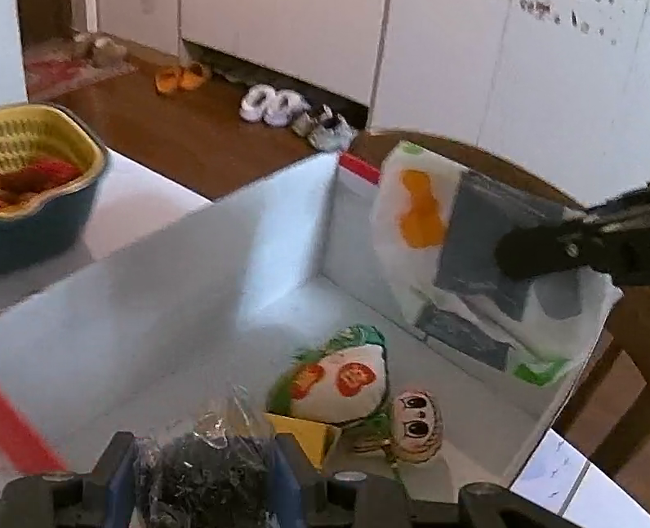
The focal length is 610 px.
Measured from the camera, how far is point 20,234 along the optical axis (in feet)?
1.283

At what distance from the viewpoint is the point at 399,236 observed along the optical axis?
0.249 metres

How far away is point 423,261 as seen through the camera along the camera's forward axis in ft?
0.807

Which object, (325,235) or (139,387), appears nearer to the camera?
(139,387)

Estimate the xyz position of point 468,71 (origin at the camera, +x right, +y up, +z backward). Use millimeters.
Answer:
(481, 619, -1887)

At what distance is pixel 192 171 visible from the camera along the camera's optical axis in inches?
79.89

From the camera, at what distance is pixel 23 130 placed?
49.5 cm

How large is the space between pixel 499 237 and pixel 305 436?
15.9cm

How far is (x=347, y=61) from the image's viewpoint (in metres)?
2.142

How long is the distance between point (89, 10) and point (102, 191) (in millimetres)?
2727

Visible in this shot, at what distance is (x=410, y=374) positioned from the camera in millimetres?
415

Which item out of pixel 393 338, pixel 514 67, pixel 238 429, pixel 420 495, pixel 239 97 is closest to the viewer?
pixel 238 429

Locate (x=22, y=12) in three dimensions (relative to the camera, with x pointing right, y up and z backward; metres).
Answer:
(-1.428, 1.279, -2.571)

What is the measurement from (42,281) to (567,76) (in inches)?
66.56

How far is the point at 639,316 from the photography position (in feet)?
1.714

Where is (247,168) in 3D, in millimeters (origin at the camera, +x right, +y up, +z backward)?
(-265, 332, -2098)

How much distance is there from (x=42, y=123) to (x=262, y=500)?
0.466 m

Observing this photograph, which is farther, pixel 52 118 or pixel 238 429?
pixel 52 118

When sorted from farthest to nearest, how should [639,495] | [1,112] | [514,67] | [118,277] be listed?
1. [514,67]
2. [639,495]
3. [1,112]
4. [118,277]

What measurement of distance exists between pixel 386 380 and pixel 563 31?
1.647m

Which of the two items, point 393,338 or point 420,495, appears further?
point 393,338

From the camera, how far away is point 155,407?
356 millimetres

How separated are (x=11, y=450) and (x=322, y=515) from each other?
0.208 metres
